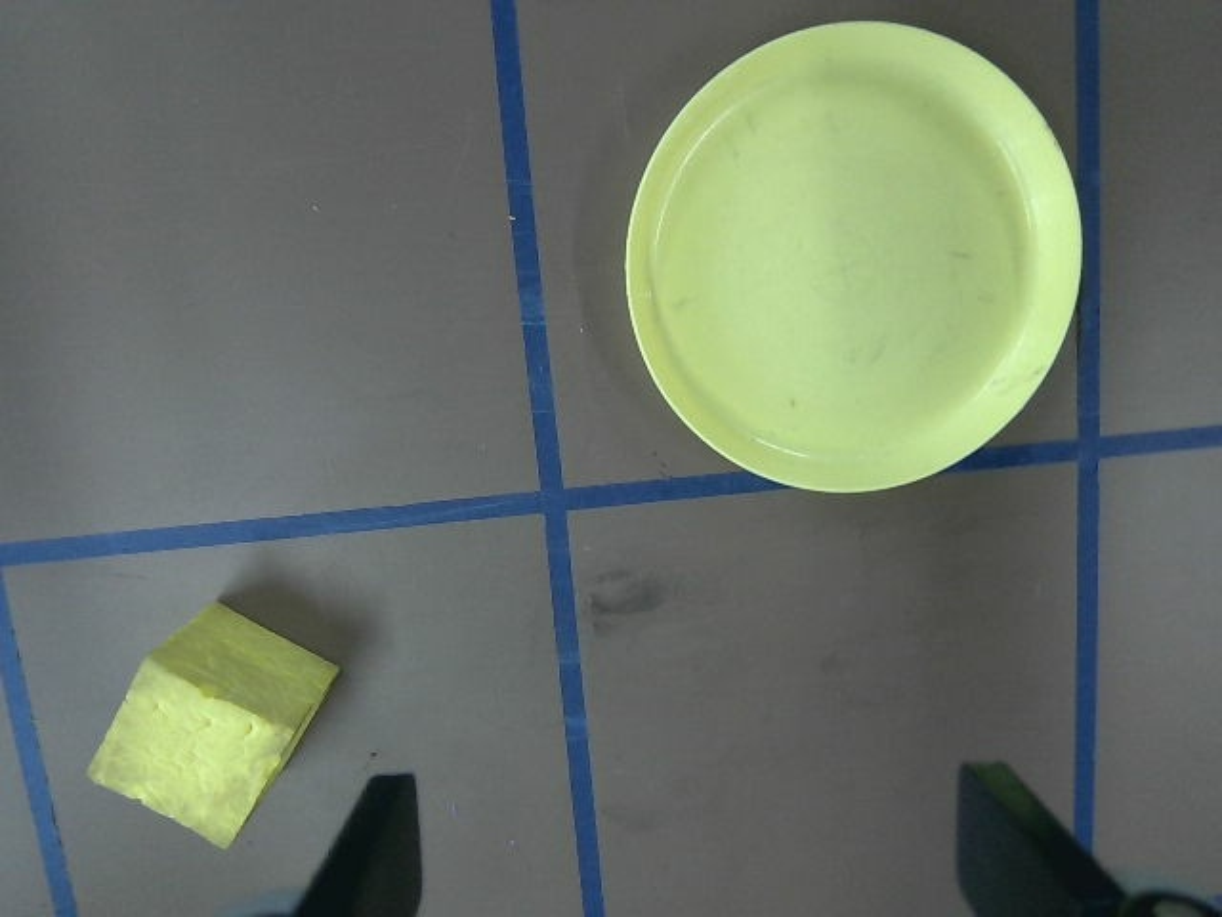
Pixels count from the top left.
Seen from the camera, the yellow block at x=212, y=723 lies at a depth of 331 millimetres.
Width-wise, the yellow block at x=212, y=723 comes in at 64 millimetres.
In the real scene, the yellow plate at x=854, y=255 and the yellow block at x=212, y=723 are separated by 313 millimetres, point to point.
